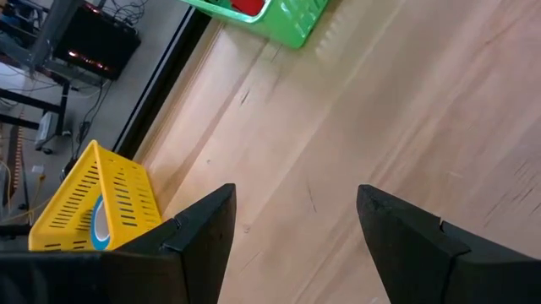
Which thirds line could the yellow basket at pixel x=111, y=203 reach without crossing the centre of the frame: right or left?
Left
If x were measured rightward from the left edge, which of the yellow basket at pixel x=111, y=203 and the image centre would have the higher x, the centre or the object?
The centre
